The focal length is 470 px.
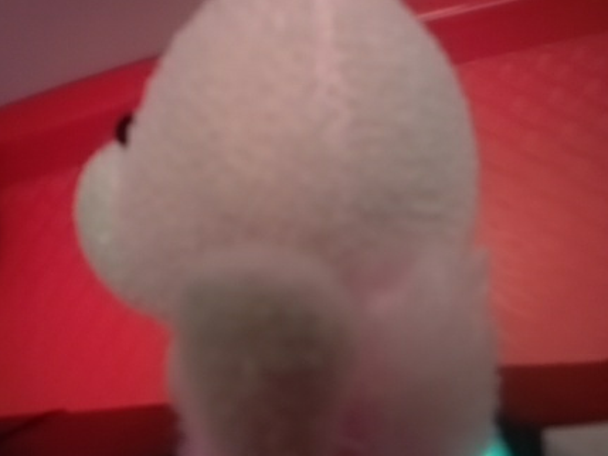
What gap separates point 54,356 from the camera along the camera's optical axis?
14.5 cm

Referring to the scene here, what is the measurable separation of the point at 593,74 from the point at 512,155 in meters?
0.037

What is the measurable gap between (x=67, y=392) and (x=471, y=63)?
16.1 centimetres

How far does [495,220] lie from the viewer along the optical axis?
0.133 m

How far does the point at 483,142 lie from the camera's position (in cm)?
13.8

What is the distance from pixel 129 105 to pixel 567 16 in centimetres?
13.4

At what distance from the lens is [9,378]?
0.146 meters

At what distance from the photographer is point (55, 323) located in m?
0.146

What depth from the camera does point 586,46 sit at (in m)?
0.139

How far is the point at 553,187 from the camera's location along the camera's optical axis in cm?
13.3

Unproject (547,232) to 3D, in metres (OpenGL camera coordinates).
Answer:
(0.070, -0.001, -0.130)

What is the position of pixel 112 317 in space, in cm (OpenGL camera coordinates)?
(-5.9, -2.7, -14.4)

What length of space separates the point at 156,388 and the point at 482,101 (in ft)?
0.428

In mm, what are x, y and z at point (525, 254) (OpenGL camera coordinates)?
(64, -7, -130)

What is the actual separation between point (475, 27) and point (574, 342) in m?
0.095

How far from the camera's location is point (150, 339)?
14.1cm

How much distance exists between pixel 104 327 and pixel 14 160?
0.200 feet

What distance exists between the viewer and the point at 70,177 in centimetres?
15.4
